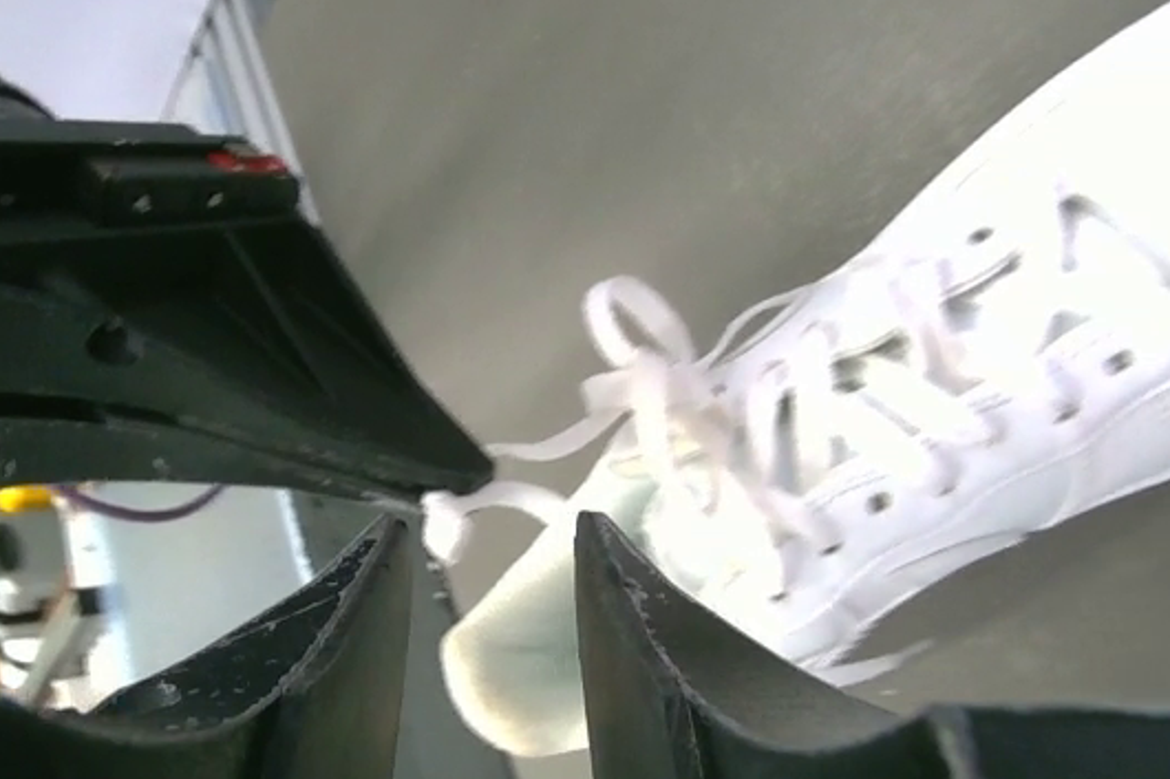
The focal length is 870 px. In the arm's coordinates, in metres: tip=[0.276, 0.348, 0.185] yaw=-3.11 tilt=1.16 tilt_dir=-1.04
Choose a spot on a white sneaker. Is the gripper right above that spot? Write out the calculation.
White sneaker: at (1003, 371)
Going straight down, the gripper lands at: (693, 518)
Gap right in the image ≈ 0.056 m
Gap up in the image ≈ 0.030 m
Image right, in the arm's axes = (cos(yaw), sin(yaw)) = (cos(-3.11), sin(-3.11)) = (-1.000, -0.032)
Image up, in the arm's axes = (-sin(yaw), cos(yaw)) = (0.032, -1.000)
Move = gap right · image right + gap up · image up = 0.056 · (-1.000, -0.032) + 0.030 · (0.032, -1.000) = (-0.055, -0.032) m
Target = tip + move = (0.276, 0.348) + (-0.055, -0.032) = (0.221, 0.316) m
Length of the move = √((-0.055)² + (-0.032)²) = 0.064 m
Lined up (within 0.02 m)? 0.064 ≥ 0.02, so no
